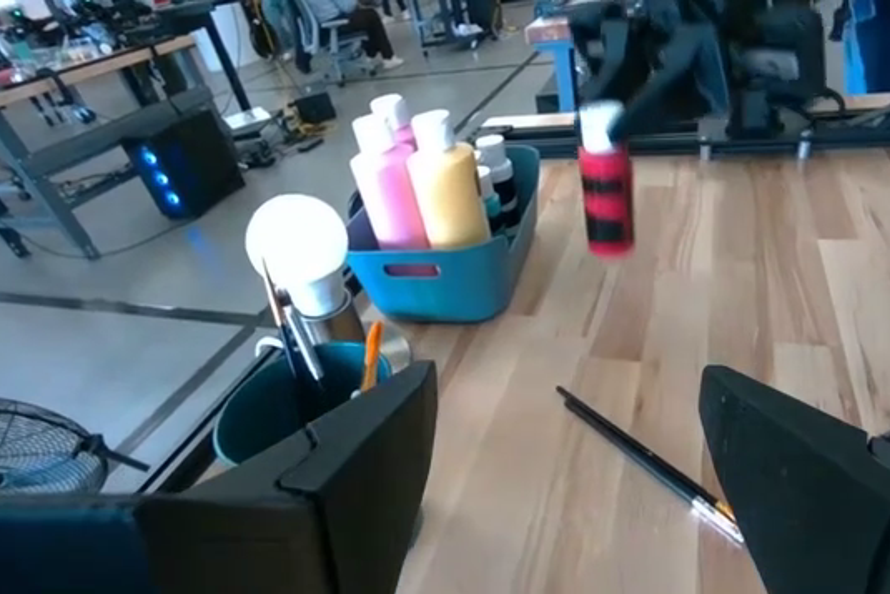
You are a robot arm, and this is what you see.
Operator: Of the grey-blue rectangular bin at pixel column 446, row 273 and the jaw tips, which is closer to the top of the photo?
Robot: The grey-blue rectangular bin at pixel column 446, row 273
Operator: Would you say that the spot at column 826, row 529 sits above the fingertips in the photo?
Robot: No
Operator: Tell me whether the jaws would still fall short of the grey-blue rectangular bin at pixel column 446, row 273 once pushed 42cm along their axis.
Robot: No
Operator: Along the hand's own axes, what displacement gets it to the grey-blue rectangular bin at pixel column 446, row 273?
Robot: 7.0cm to the left, then 6.4cm down, then 29.8cm forward
